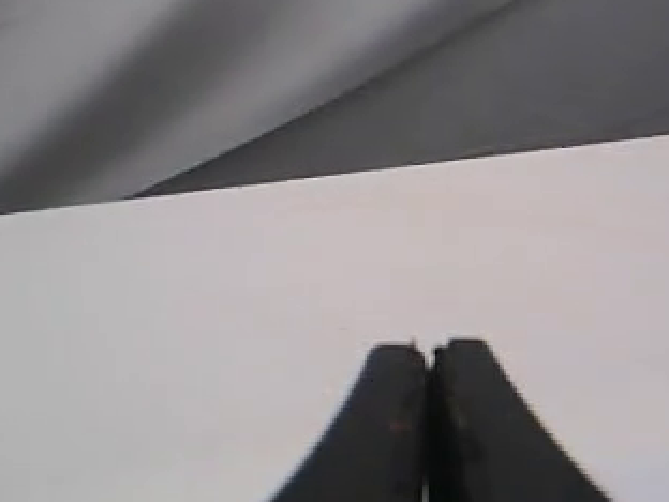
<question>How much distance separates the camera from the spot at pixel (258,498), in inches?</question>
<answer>Maybe 19 inches.</answer>
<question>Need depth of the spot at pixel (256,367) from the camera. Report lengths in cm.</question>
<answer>I'd say 54 centimeters.</answer>
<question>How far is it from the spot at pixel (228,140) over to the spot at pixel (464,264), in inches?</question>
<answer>It comes to 15 inches.</answer>
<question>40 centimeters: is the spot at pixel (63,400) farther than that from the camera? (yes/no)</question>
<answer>yes</answer>
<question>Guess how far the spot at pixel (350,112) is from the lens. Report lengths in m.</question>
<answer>Depth: 0.94 meters.</answer>
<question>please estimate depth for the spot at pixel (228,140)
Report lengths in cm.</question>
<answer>The camera is 93 centimeters from the spot at pixel (228,140).</answer>
